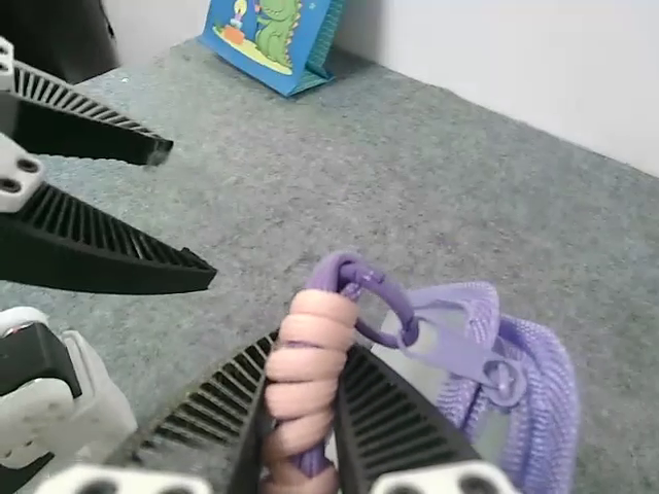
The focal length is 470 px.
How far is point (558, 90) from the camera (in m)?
0.529
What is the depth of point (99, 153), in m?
0.195
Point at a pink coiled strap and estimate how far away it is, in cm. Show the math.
Location: (306, 364)
Endpoints: (267, 389), (335, 397)
Span in pixels = √((335 - 267)² + (397 - 389)²) = 68 px
Real span ≈ 1.5 cm
Depth = focal length · real span / span in pixels = 470 · 1.5 / 68 = 10.4 cm
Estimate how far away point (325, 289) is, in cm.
11.6
